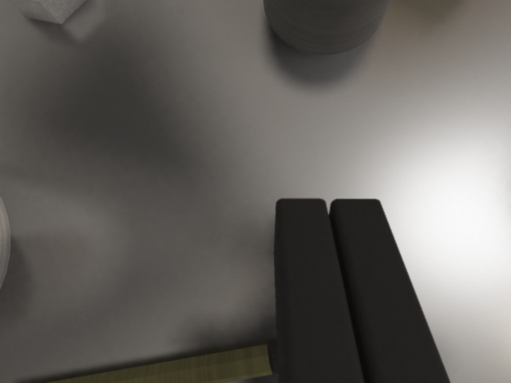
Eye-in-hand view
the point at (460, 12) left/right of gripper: right
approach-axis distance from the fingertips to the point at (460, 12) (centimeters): 7.1
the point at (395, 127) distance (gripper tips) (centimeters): 5.2
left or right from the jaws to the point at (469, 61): right
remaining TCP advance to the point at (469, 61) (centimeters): 5.8
